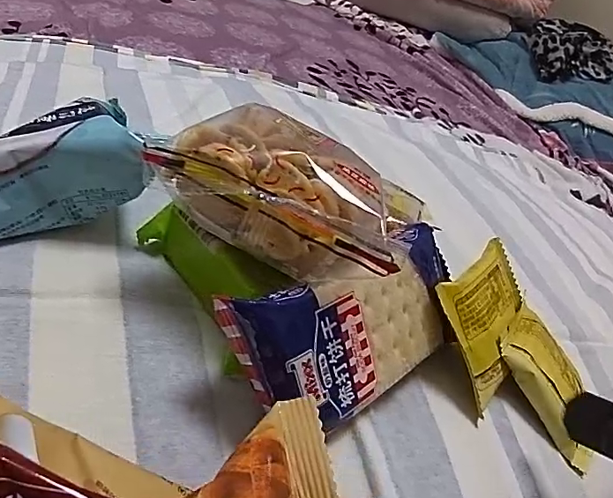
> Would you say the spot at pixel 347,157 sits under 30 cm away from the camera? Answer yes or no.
yes
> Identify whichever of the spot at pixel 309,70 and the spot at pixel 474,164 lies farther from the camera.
the spot at pixel 309,70
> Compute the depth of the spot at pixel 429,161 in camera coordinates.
42.6 cm
